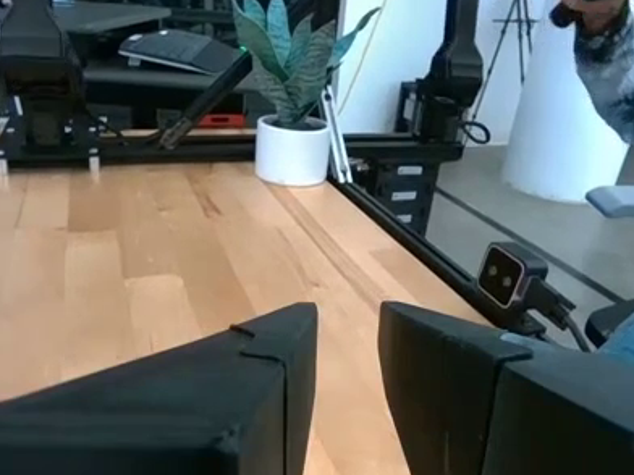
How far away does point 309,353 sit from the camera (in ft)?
0.27

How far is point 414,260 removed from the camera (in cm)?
54.3

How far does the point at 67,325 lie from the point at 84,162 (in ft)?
1.20

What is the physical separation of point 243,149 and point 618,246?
8.270 feet

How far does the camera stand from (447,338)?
2.91 inches

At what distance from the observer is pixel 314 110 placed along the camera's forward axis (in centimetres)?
76.5

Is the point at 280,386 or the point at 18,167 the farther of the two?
the point at 18,167

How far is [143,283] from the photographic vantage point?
44.2 centimetres

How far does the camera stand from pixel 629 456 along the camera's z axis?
42 mm

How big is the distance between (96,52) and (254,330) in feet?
3.56

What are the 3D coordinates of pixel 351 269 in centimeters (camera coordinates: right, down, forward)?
(3.3, 3.1, 51.2)

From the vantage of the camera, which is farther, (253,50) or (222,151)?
(222,151)

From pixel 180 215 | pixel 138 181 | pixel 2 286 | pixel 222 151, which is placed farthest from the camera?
pixel 222 151

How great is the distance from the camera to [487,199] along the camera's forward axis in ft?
10.17

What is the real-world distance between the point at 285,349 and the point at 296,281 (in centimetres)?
41.2

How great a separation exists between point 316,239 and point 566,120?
2.74 m

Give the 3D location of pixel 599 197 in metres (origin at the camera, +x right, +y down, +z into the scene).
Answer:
(0.559, -0.079, 1.050)

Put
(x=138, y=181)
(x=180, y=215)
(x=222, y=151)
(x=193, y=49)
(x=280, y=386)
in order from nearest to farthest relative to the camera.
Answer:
(x=280, y=386) < (x=180, y=215) < (x=138, y=181) < (x=222, y=151) < (x=193, y=49)

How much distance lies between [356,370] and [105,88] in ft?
2.62

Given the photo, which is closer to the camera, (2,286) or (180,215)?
(2,286)

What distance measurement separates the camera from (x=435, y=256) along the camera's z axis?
54.6 cm

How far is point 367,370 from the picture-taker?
1.224 ft

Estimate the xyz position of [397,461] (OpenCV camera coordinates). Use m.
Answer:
(0.046, 0.129, 0.302)
